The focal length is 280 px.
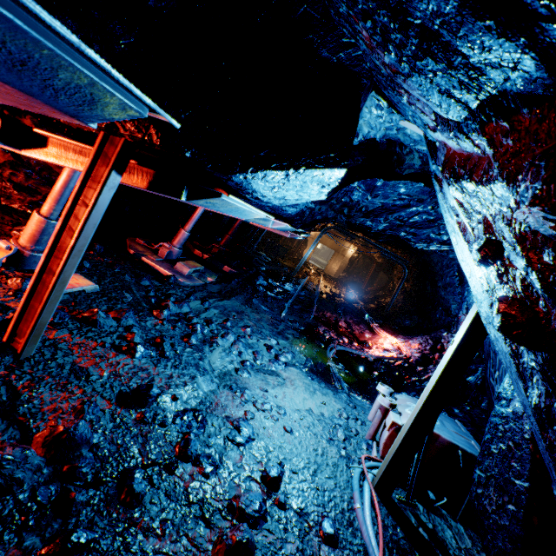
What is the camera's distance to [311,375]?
5312 mm

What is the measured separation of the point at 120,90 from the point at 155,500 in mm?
2549

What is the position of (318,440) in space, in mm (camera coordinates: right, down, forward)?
(515, 2067, 3547)

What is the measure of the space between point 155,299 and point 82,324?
159 cm

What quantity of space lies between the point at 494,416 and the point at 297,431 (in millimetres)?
2171

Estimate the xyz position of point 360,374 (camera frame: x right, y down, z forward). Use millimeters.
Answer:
(2022, 2386, 6848)

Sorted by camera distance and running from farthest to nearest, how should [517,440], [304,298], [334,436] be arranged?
[304,298]
[334,436]
[517,440]

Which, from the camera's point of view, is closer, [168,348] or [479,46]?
[479,46]

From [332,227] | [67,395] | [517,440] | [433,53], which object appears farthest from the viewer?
[332,227]

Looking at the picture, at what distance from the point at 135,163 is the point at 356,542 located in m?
3.75

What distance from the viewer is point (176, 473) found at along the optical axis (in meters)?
2.28

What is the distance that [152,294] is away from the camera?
15.9 feet

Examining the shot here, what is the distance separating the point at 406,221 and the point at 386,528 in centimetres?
569

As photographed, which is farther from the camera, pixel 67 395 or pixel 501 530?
pixel 501 530

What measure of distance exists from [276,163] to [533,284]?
1.74 meters

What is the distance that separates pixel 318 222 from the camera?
7.82m

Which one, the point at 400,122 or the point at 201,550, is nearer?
the point at 201,550

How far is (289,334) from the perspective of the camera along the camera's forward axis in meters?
6.74

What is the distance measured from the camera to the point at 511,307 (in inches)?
45.1

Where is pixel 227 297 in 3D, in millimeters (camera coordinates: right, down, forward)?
(-1227, 472, 6711)

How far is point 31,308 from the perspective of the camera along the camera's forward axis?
89.7 inches

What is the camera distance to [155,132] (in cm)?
179

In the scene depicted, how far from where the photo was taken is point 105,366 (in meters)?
2.78
